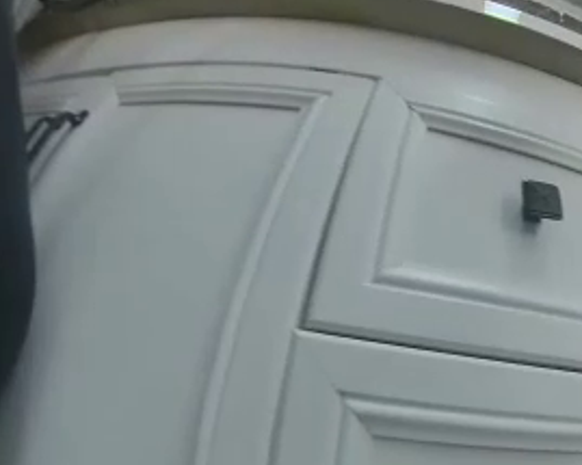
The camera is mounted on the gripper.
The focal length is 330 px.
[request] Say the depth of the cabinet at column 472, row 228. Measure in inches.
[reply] approx. 8 inches
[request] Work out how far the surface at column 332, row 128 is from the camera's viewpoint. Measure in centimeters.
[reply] approx. 26 centimeters
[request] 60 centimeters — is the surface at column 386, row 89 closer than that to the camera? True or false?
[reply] true
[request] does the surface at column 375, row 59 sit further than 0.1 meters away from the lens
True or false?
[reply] true
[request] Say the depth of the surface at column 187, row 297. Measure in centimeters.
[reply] approx. 21 centimeters
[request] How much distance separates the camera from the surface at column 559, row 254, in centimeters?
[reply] approx. 17 centimeters
